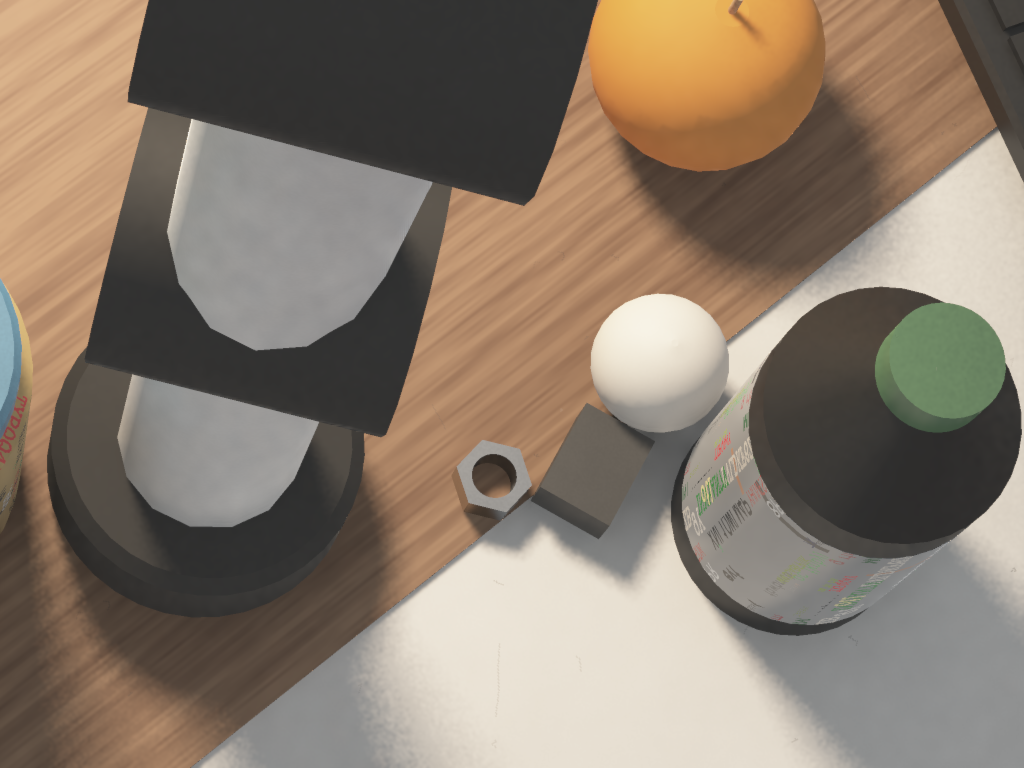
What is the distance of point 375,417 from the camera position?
789 millimetres

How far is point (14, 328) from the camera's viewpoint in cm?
86.7

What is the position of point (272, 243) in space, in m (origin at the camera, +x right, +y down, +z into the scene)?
(-0.048, -0.028, 0.688)

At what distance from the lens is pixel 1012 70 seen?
104.2 centimetres

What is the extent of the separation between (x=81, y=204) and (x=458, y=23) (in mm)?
444

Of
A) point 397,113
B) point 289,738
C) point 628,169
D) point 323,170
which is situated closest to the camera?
point 397,113

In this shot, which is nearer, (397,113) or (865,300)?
(397,113)

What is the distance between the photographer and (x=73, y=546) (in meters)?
0.958

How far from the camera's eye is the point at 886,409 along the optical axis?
86.7cm

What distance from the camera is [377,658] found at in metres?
0.973

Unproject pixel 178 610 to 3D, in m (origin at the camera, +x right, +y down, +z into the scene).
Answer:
(-0.092, 0.063, 0.956)

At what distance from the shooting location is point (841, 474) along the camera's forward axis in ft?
2.891

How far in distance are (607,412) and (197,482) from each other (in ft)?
0.508

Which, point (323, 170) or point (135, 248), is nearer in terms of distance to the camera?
point (323, 170)

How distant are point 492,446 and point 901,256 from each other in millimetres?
144

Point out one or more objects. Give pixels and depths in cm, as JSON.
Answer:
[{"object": "nut", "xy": [503, 460], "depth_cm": 98.7}, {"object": "bottle", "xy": [847, 460], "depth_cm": 87.9}]

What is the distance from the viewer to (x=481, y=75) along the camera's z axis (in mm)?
569

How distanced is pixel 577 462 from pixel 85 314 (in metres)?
0.147
